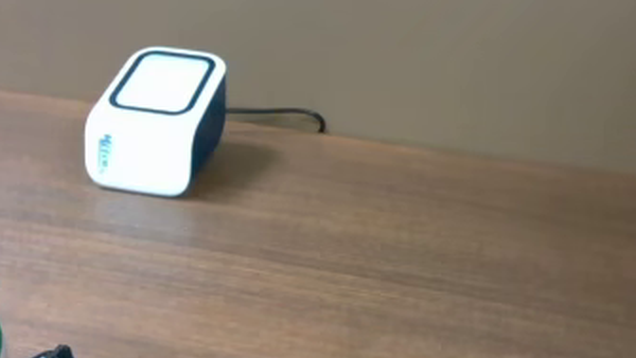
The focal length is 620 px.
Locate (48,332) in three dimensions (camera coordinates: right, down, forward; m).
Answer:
(-0.153, 0.087, 0.368)

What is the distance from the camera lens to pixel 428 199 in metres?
0.528

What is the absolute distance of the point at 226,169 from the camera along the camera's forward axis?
561 mm

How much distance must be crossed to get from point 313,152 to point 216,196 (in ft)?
0.390

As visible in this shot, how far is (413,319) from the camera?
1.276 feet

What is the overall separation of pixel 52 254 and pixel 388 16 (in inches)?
13.82

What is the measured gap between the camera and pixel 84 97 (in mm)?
688

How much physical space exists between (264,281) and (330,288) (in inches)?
1.76

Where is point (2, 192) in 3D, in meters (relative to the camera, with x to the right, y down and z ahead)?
(-0.246, 0.010, 0.507)

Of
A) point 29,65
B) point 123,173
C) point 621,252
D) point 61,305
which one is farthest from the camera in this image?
point 29,65

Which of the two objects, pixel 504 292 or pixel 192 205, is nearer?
pixel 504 292

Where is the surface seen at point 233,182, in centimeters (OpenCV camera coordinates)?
(-7.1, 0.3, 54.0)

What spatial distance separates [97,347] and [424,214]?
0.265 meters

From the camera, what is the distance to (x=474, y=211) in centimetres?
51.5

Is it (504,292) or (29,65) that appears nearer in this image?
(504,292)

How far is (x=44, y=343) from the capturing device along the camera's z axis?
14.19 inches

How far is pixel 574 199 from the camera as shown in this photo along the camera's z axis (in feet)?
1.774

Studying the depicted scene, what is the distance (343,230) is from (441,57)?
0.701 feet

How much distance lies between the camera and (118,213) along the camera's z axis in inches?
19.20

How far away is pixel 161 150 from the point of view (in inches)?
19.41

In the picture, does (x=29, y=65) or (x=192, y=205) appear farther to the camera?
(x=29, y=65)

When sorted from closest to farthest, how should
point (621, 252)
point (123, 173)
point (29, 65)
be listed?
point (621, 252) < point (123, 173) < point (29, 65)

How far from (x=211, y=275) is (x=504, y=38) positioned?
0.345 m
